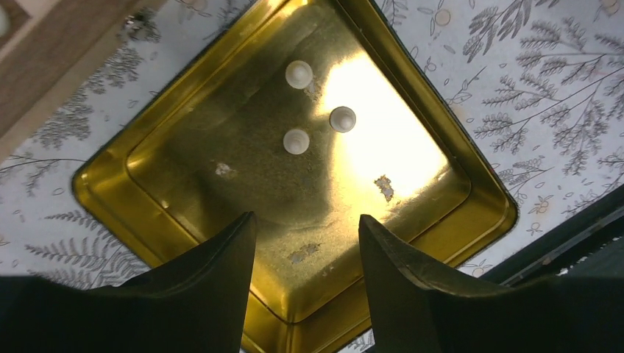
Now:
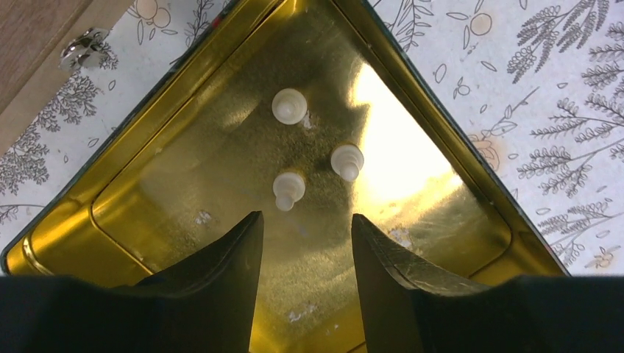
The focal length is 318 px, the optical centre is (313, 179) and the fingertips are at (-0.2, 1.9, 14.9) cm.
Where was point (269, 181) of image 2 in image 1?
[279, 137]
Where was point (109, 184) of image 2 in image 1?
[143, 139]
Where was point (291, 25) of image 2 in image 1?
[302, 11]
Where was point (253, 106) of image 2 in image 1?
[270, 74]
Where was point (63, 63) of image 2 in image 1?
[122, 33]
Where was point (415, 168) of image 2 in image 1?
[395, 128]
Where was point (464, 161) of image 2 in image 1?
[433, 122]
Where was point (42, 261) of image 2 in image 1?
[98, 201]
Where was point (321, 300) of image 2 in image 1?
[319, 244]
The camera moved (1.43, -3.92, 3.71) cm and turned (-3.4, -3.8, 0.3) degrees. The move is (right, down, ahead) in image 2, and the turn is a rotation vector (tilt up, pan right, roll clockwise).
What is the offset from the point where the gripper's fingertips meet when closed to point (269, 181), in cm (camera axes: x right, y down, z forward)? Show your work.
Match in image 1: (279, 137)
Lens distortion: small
Corrected for the turn = (279, 137) rotated by (3.4, 3.8, -0.3) degrees = (300, 118)
Shift in y = 118 - 181 = -63 px
Pixels from centre = 118 - 179 = -61 px
Depth = (focal length * move down - pixels from centre * move ahead) / shift = (318 * (-3.92) - (-61) * 3.71) / (-63) = (-1246.56 - (-226.31)) / (-63) = -1020.25 / (-63) = 16.2 cm
Right of the camera = (x - centre x) * depth / focal length = (269 - 313) * 16.2 / 318 = -2.2 cm
Down from the camera = (y - centre y) * depth / focal length = (181 - 179) * 16.2 / 318 = 0.1 cm
From the fingertips = (right, down, depth) - fingertips = (-2.2, 0.1, 16.2) - (-0.2, 1.9, 14.9) = (-2.0, -1.8, 1.3) cm
Between the fingers? no
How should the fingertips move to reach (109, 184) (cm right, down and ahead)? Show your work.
Match in image 1: (143, 139)
Lens distortion: small
Corrected for the turn = (143, 139) rotated by (3.4, 3.8, -0.3) degrees = (168, 122)
Shift in y = 122 - 184 = -62 px
Pixels from centre = 122 - 179 = -57 px
Depth = (focal length * move down - pixels from centre * move ahead) / shift = (318 * (-3.92) - (-57) * 3.71) / (-62) = (-1246.56 - (-211.47)) / (-62) = -1035.09 / (-62) = 16.7 cm
Right of the camera ≈ -10.9 cm
Down from the camera ≈ 0.2 cm
From the fingertips = (right, down, depth) - fingertips = (-10.9, 0.2, 16.7) - (-0.2, 1.9, 14.9) = (-10.7, -1.7, 1.8) cm
Between the fingers? no
